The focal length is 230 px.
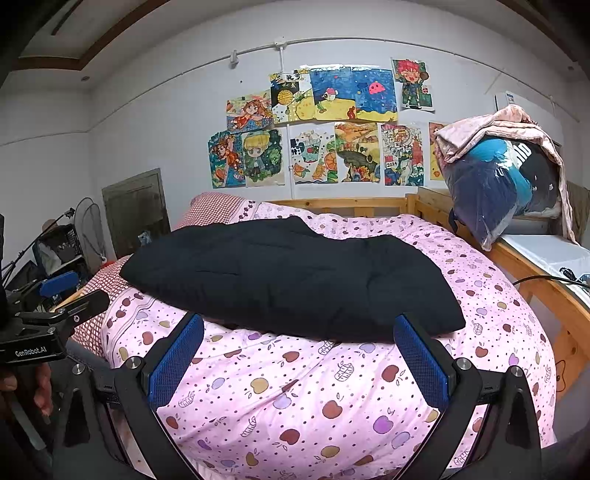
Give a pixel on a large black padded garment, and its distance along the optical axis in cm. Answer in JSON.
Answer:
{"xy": [295, 277], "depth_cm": 29.9}

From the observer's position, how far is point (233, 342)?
28.1cm

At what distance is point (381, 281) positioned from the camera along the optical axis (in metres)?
0.298

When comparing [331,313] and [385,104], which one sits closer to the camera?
[331,313]

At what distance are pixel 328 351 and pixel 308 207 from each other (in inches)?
46.28

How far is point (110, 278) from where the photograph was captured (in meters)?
0.368

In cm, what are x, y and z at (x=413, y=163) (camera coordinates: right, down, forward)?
(75.1, -57.0, 129.2)

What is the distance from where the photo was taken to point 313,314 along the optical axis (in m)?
0.273

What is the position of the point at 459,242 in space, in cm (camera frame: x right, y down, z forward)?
(45.1, -2.2, 53.0)

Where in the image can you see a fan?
(89, 229)

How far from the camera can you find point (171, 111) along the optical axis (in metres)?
1.148

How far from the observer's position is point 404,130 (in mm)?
1206

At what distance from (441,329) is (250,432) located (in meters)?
0.247

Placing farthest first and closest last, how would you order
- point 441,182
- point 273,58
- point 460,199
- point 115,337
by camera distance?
point 441,182
point 273,58
point 460,199
point 115,337

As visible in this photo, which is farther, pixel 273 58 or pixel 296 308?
pixel 273 58

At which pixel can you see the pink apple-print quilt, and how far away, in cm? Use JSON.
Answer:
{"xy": [313, 399], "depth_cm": 19.4}

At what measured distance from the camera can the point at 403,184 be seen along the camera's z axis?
135.0 centimetres

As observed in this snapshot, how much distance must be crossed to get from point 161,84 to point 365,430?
1934 millimetres

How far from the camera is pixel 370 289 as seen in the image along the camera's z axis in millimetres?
280

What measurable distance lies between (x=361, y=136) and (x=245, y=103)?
735mm
